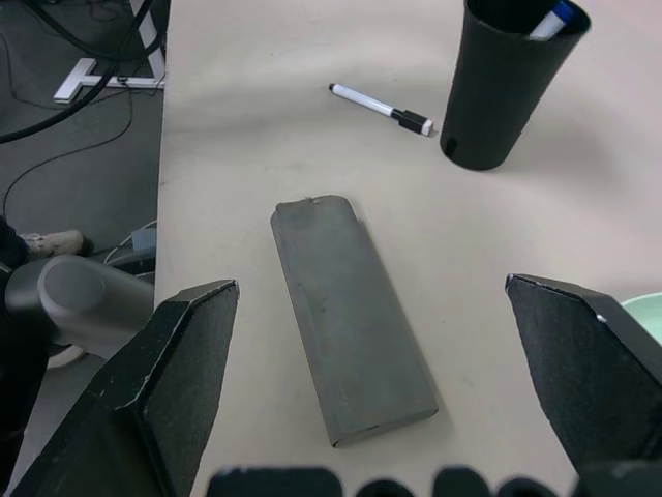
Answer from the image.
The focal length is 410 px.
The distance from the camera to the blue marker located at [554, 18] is 25.2 centimetres.
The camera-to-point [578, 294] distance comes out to 7.7 centimetres.
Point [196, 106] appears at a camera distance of 35.7 centimetres.
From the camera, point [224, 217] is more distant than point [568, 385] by 20.7 centimetres.
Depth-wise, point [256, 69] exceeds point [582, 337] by 31.8 centimetres.
